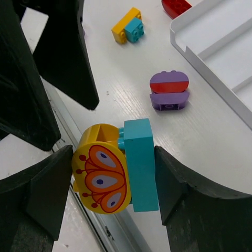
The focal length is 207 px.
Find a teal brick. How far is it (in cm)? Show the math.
Pixel: (139, 162)
Opposite edges: (133, 119), (143, 211)
Size in the image = √((143 − 133)² + (211 − 119)²) = 93 px
Actual size ≈ 6.6 cm
Distance from the camera = focal length × actual size ÷ size in the image = 207 × 6.6 ÷ 93 = 14.7 cm
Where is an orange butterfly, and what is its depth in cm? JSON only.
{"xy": [101, 179], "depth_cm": 13.9}
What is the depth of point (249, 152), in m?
0.310
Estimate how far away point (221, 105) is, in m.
0.339
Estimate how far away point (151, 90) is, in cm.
35.2
